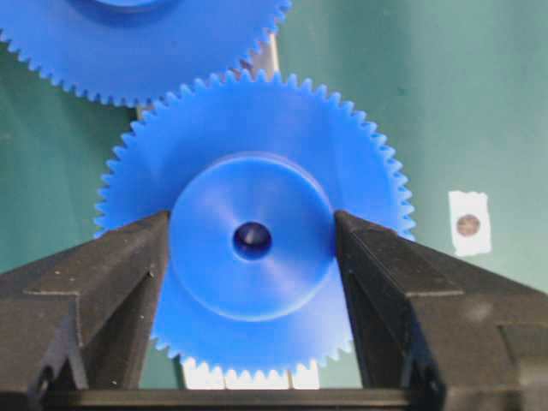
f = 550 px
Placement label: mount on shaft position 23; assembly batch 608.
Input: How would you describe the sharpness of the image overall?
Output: Slightly soft
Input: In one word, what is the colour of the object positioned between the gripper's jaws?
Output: Blue
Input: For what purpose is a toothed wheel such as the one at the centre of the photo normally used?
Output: Transmitting rotational motion
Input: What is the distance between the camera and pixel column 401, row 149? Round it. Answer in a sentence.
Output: Pixel column 401, row 149 sits 0.19 meters from the camera.
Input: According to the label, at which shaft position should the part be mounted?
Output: The part should be mounted at shaft position 23.
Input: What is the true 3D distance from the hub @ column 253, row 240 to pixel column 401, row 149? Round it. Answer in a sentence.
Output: The 3D distance between the hub @ column 253, row 240 and pixel column 401, row 149 comes to 0.07 meters.
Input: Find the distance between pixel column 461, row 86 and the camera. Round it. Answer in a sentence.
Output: The depth at pixel column 461, row 86 is 0.19 meters.
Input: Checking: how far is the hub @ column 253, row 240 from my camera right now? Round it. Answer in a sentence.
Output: The image puts the hub @ column 253, row 240 at a depth of 0.17 meters.
